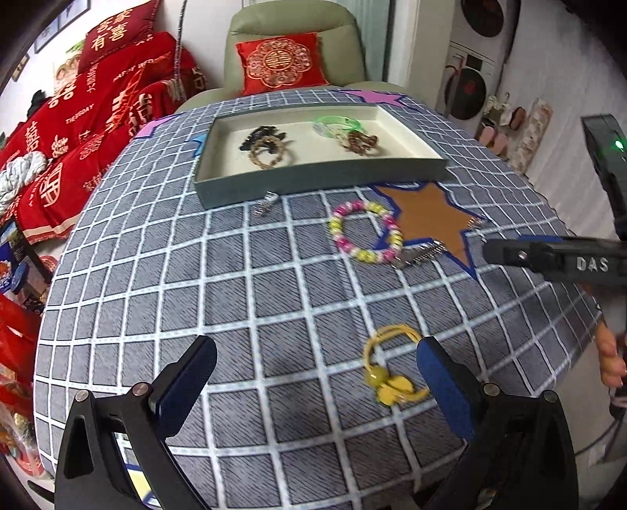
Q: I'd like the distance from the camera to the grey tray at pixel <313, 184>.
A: The distance from the camera to the grey tray at pixel <313, 184> is 24.0 centimetres.
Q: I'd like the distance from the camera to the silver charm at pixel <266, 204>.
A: The distance from the camera to the silver charm at pixel <266, 204> is 23.1 centimetres.
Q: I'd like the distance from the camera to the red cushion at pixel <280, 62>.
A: The distance from the camera to the red cushion at pixel <280, 62> is 83.5 centimetres.
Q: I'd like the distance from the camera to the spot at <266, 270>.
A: The distance from the camera to the spot at <266, 270> is 19.0 centimetres.
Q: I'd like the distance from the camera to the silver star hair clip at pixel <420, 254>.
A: The distance from the camera to the silver star hair clip at pixel <420, 254> is 19.9 centimetres.
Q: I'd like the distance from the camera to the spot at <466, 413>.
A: The distance from the camera to the spot at <466, 413> is 5.8 centimetres.
